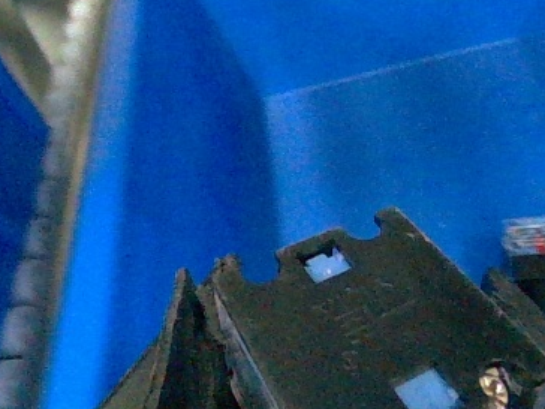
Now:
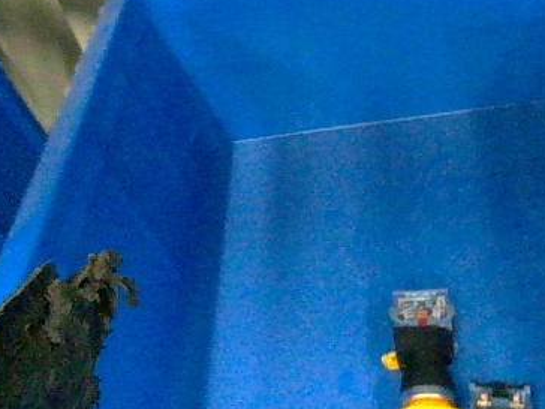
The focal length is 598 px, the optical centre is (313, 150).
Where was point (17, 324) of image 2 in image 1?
on the gripper
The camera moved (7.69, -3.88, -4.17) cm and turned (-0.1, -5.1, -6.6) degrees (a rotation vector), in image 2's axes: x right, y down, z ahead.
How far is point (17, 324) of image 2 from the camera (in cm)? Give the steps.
In image 1: it moves with the camera, so can't triangulate
Depth by eye ~ 8.0 cm
